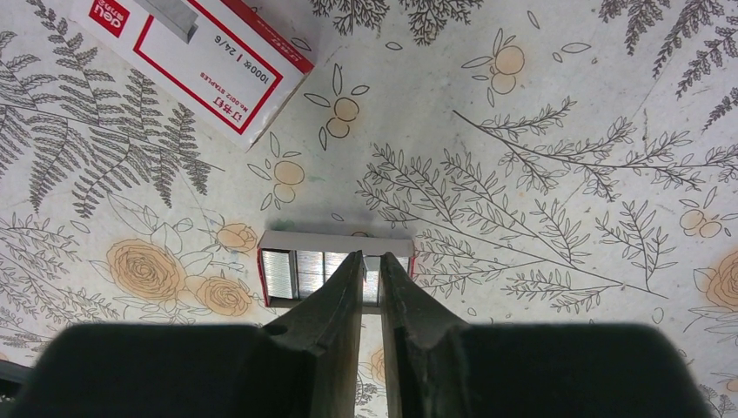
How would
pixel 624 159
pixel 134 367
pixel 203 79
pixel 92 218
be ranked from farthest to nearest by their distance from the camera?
pixel 92 218
pixel 624 159
pixel 203 79
pixel 134 367

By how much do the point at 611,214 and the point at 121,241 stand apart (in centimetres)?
22.5

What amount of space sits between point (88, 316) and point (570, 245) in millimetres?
256

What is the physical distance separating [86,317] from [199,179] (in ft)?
0.40

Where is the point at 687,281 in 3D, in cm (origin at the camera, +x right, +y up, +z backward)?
(14.5, -3.2, -17.2)

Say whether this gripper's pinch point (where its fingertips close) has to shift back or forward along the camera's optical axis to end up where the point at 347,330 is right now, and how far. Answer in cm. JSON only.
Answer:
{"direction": "back", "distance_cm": 5.8}

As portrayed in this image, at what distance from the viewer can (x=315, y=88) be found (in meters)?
0.14

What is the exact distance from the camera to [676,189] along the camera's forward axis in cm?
15.1

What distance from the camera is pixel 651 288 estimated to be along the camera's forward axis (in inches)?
6.89

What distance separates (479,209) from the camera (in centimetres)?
16.1

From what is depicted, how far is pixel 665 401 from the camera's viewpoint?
2.9 cm

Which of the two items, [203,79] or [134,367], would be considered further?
[203,79]

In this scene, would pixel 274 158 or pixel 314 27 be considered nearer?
pixel 314 27

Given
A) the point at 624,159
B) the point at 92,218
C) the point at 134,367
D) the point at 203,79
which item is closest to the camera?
the point at 134,367

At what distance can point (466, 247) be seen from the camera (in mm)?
171

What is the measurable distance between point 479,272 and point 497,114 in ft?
0.24

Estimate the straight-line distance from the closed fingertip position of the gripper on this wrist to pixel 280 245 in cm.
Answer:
4.4

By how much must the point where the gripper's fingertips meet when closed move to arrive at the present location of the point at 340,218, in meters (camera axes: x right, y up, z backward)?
(-0.013, 0.016, -0.018)

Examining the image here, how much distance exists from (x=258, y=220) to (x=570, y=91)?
0.14m

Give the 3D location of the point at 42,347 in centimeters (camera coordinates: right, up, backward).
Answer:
(-20.0, -8.1, -22.6)

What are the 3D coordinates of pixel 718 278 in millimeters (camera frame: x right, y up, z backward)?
(158, -30, -170)

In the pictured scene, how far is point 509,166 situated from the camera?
0.494 ft

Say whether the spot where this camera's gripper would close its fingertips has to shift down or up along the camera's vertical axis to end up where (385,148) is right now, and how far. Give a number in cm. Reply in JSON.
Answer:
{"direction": "up", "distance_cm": 4.4}

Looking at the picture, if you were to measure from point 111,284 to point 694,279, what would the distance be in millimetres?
287

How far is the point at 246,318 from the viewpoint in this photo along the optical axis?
0.663 ft

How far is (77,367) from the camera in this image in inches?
1.23

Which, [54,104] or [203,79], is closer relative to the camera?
[203,79]
